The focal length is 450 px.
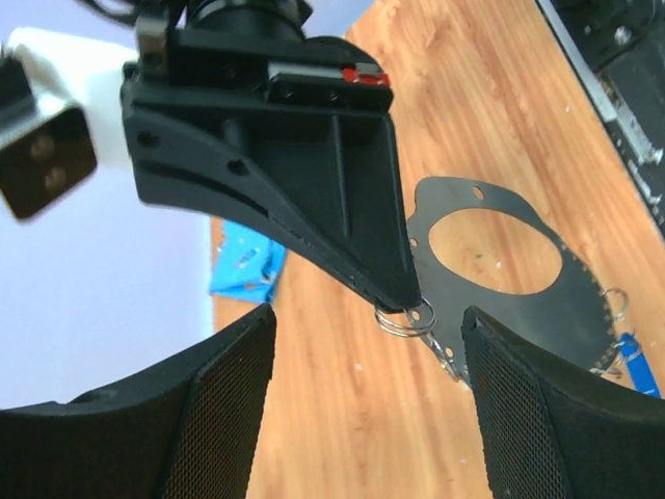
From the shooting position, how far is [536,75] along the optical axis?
0.449 meters

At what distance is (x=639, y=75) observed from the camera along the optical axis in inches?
14.61

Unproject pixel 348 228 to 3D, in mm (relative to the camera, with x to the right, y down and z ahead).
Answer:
(6, -8, 168)

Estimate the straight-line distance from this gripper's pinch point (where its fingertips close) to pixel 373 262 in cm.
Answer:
2.2

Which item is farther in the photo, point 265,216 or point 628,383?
point 628,383

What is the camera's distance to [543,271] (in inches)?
15.79

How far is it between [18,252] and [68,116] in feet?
2.208

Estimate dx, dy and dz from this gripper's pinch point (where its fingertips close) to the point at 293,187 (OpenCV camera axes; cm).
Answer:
(-2.6, -4.3, 2.2)

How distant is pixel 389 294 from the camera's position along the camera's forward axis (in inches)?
6.36

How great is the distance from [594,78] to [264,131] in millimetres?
373

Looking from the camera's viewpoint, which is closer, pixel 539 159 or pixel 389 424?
pixel 539 159

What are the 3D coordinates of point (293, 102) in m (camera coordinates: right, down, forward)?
(-0.015, -0.056, 0.173)

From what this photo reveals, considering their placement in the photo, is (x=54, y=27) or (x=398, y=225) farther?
(x=54, y=27)

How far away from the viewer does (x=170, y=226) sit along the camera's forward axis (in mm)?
926

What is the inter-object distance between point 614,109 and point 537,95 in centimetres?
8.1

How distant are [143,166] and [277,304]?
0.548 meters

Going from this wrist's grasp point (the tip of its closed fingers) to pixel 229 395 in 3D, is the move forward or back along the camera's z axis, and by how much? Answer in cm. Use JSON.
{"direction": "back", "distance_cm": 4.5}

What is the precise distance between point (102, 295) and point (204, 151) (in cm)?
71.1

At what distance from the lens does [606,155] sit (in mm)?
380

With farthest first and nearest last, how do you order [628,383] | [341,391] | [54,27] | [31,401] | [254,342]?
1. [54,27]
2. [31,401]
3. [341,391]
4. [628,383]
5. [254,342]

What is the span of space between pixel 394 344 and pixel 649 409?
0.466 meters

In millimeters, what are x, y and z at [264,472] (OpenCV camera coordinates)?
(-97, 322, 651)

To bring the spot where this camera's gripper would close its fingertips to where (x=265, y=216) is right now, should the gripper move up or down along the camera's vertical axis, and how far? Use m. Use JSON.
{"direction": "up", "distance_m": 0.033}

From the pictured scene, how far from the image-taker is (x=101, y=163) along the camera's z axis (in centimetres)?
20.2

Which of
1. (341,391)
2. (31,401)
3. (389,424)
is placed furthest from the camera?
(31,401)

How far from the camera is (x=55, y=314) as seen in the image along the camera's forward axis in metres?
0.720

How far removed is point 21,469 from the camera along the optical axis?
1.94 inches
